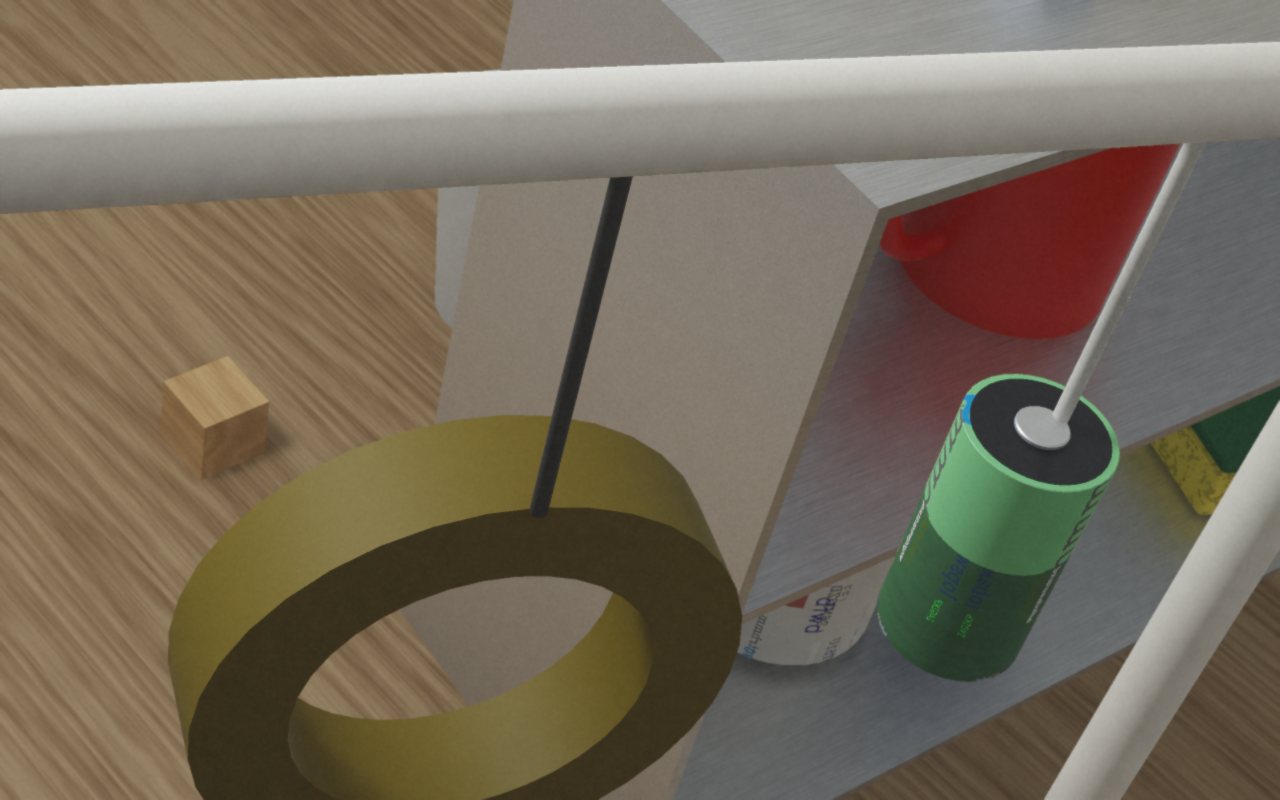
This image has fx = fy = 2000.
Which has the lower depth value, the battery at (x=995, y=527) or the block at (x=214, y=417)?
Options: the block | the battery
the battery
The spot at pixel (x=1038, y=569) is how far from the camera?
Options: 405 millimeters | 213 millimeters | 1468 millimeters | 771 millimeters
405 millimeters
The spot at pixel (x=538, y=13): less than 800 millimeters from camera?
Options: No | Yes
Yes
How far off is the spot at pixel (x=11, y=418) from whoever took this picture?
Options: 1222 millimeters | 836 millimeters | 2617 millimeters | 1789 millimeters
836 millimeters
